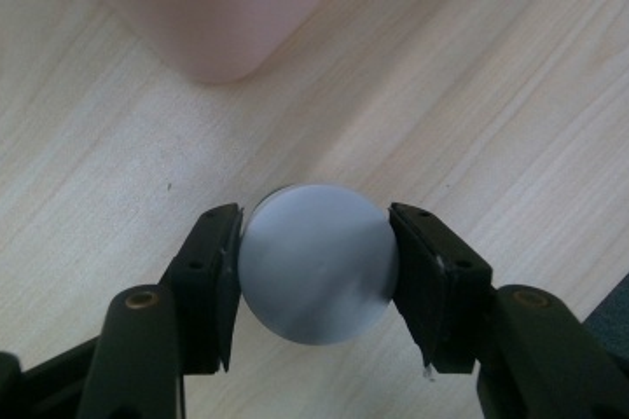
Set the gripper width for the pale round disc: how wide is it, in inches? 1.5in
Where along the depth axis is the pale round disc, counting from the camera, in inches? 3.6in
